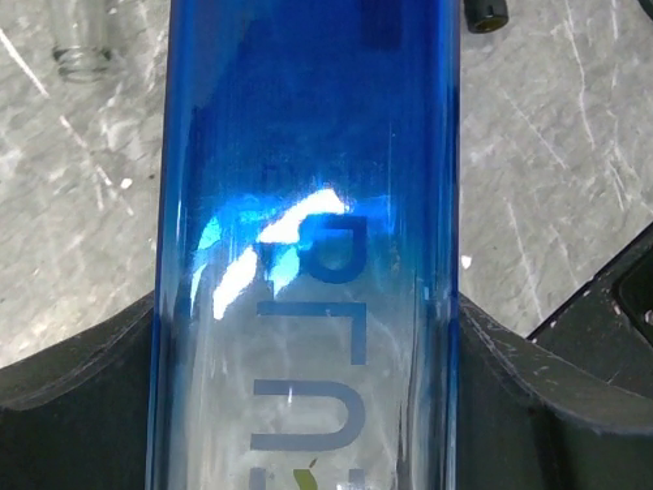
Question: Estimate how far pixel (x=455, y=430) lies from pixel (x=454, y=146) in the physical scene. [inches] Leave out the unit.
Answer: 2.2

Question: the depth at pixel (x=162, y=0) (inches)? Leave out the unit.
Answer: 15.4

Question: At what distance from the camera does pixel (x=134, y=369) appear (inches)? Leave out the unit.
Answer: 4.0

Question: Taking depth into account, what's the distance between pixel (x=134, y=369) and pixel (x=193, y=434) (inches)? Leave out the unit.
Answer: 0.6

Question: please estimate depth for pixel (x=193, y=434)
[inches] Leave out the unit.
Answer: 4.0

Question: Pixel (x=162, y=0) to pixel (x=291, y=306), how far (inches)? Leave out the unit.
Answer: 14.1

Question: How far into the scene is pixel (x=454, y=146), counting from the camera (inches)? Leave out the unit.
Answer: 4.3

